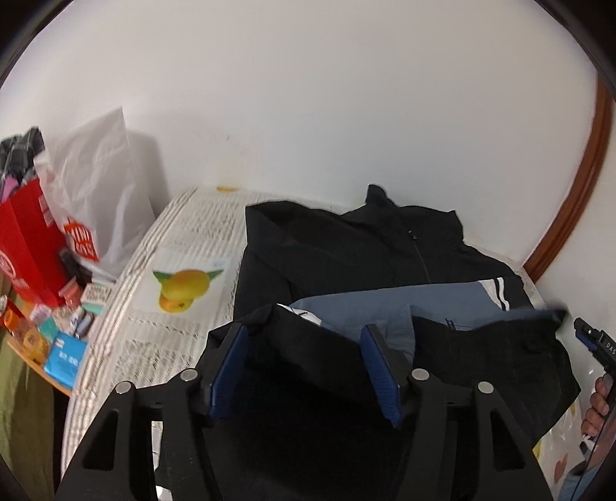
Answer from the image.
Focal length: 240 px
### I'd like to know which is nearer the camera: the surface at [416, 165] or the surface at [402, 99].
The surface at [402, 99].

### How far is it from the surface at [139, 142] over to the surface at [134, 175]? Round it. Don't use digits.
Seven centimetres.

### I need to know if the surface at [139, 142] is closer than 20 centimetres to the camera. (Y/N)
N.

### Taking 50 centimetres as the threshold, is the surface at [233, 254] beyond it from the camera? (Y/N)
N.

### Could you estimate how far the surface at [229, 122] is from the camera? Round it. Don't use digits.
Thirty-one centimetres.

